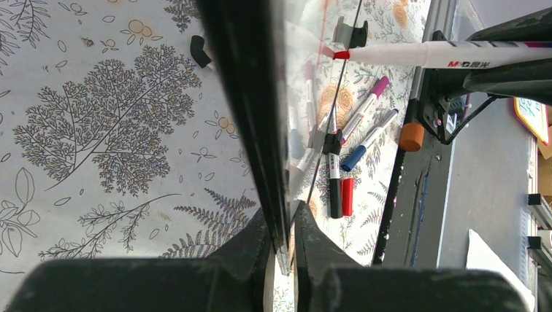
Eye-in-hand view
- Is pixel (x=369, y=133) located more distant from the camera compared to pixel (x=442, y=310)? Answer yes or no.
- Yes.
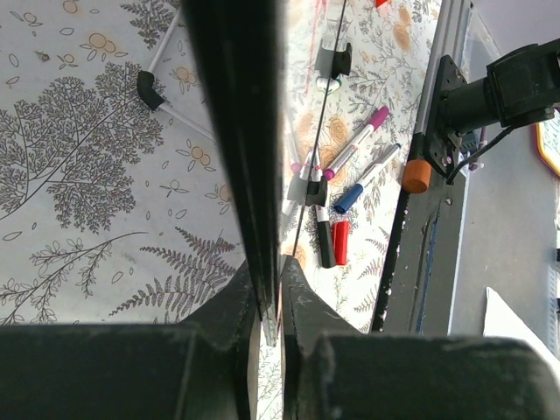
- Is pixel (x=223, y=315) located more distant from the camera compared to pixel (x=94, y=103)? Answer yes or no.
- No.
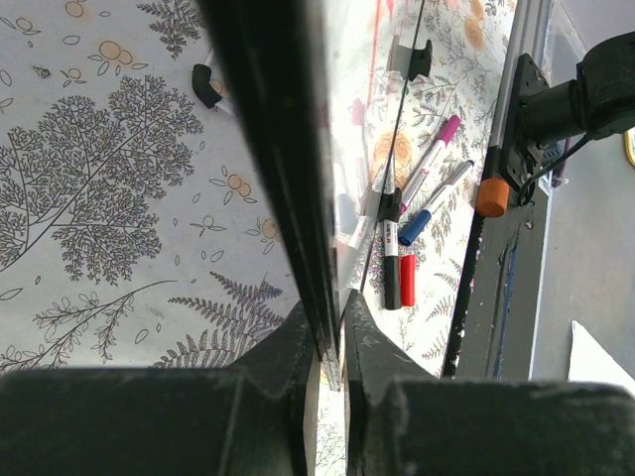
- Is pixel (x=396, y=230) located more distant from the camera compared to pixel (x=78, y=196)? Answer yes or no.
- Yes.
